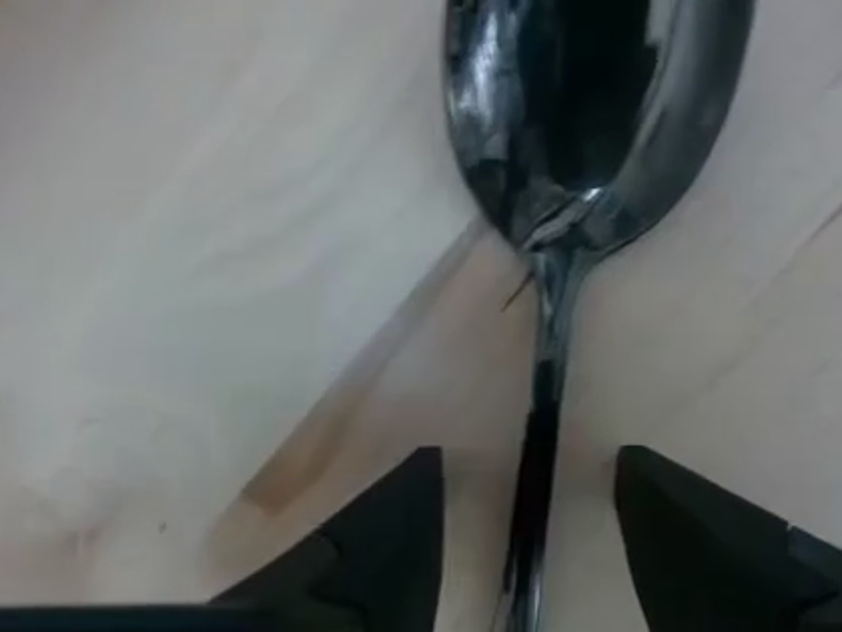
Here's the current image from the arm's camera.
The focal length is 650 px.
Operator: What's the fingertip-to-target distance if the target is the spoon at (590,77)?
1: 1.7 inches 2: 3.4 inches 3: 2.5 inches 4: 1.2 inches
Robot: 3: 2.5 inches
